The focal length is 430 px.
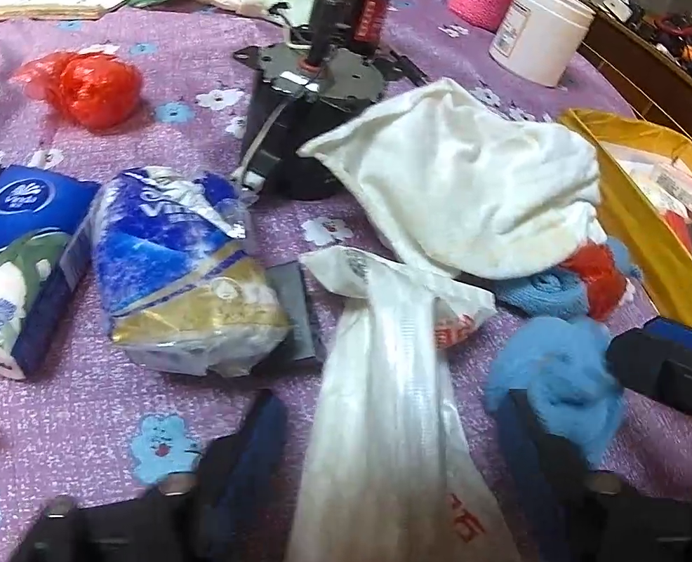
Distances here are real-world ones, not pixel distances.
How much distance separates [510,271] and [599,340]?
0.142ft

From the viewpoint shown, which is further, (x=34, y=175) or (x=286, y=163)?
(x=286, y=163)

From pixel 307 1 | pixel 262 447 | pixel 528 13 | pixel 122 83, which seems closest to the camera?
pixel 262 447

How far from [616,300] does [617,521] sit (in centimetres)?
14.5

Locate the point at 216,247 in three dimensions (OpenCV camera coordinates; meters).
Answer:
(-0.038, -0.010, 0.122)

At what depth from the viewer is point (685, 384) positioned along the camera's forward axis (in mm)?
93

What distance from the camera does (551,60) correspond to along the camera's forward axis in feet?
1.217

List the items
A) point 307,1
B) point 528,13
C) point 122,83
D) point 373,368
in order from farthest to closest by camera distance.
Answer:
point 528,13
point 307,1
point 122,83
point 373,368

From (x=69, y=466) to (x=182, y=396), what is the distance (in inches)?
1.70

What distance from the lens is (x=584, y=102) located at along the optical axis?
40.0 centimetres

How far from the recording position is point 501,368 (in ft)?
0.430

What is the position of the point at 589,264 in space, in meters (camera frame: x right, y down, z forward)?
(0.103, -0.007, 0.163)

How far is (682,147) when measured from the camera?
0.338m

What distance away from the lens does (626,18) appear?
83.5 cm

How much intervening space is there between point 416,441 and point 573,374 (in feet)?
0.184

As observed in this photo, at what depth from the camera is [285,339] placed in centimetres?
12.8

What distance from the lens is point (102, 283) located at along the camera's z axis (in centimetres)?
10.6

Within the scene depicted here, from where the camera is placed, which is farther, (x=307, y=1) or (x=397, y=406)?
(x=307, y=1)

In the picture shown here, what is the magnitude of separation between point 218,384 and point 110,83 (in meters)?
0.149

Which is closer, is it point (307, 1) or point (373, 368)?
point (373, 368)

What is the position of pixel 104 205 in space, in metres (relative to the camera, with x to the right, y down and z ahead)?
(-0.080, -0.025, 0.124)

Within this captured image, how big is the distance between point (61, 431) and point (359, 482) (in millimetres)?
90

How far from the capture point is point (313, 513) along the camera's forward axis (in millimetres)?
103
